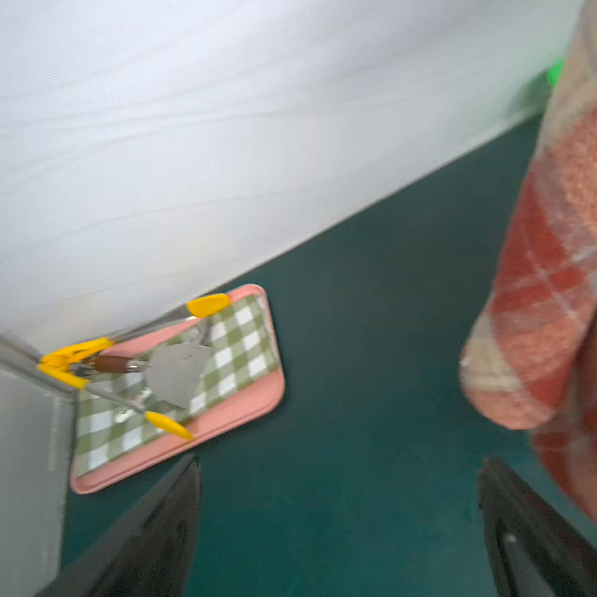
Input: If the robot moves its gripper to the right, does the gripper move away from the pink tray located at (257, 399)?
A: No B: Yes
Output: B
Input: The green checked cloth located at (244, 359) right or left of gripper?
A: right B: left
Output: B
